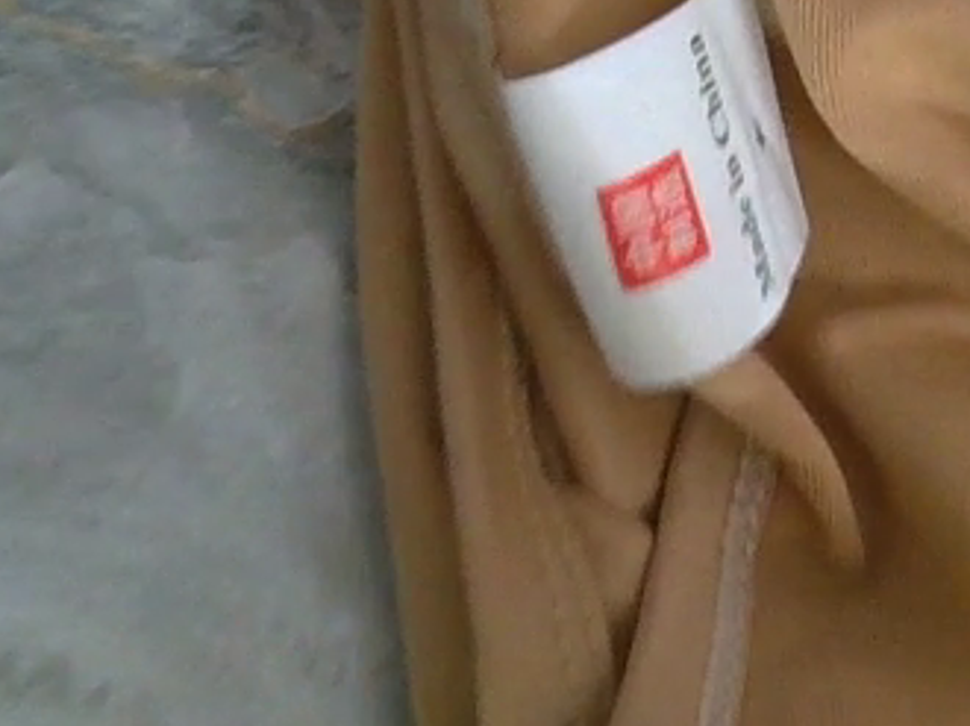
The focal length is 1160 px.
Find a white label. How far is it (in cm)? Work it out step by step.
Position in the image: (665, 171)
Edge pixels: (627, 40), (732, 356)
Apparent span = √((732 − 627)² + (356 − 40)²) = 333 px
Physical span ≈ 2.5 cm
Depth = focal length × physical span / apparent span = 1160 × 2.5 / 333 = 8.7 cm
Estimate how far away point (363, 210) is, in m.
0.10
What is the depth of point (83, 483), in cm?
9.4
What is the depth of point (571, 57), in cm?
7.8
